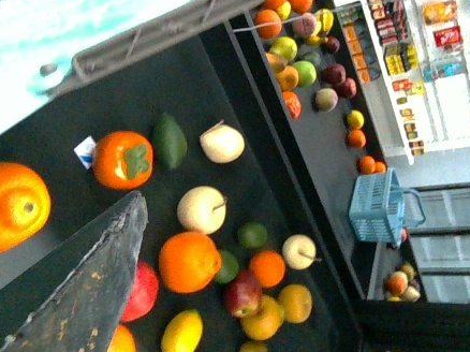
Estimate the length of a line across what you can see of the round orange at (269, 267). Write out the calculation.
Actual span: about 7.7 cm
Edge pixels: (258, 252), (279, 281)
Apparent span = sqrt((279 - 258)^2 + (281 - 252)^2) = 36 px
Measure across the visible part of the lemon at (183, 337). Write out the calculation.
Actual span: about 5.6 cm
Edge pixels: (166, 328), (197, 344)
Apparent span = sqrt((197 - 166)^2 + (344 - 328)^2) = 35 px
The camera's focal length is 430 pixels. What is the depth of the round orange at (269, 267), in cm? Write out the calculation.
Distance from the camera = focal length * actual span / apparent span = 430 * 7.7 / 36 = 92.0 cm
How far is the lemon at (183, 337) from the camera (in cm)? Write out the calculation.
Distance from the camera = focal length * actual span / apparent span = 430 * 5.6 / 35 = 68.8 cm
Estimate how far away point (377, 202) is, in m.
1.60
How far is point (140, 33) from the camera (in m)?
0.18
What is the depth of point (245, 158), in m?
0.99
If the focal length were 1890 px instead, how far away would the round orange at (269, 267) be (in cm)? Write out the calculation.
Distance from the camera = focal length * actual span / apparent span = 1890 * 7.7 / 36 = 404.2 cm
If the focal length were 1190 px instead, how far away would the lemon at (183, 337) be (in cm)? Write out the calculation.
Distance from the camera = focal length * actual span / apparent span = 1190 * 5.6 / 35 = 190.4 cm
